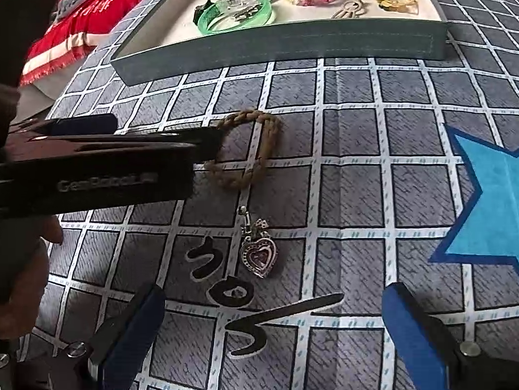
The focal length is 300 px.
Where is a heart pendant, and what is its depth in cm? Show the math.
Pixel: (258, 254)
Opposite edges: (258, 219), (260, 278)
Apparent size = √((260 − 258)² + (278 − 219)²) = 59 px
Physical size ≈ 3.0 cm
Depth = focal length × physical size / apparent size = 300 × 3.0 / 59 = 15.3 cm
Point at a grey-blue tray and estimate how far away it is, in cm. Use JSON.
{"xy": [279, 47], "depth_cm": 20.7}
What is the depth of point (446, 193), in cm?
14.1
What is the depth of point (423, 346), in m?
0.077
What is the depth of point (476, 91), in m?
0.166
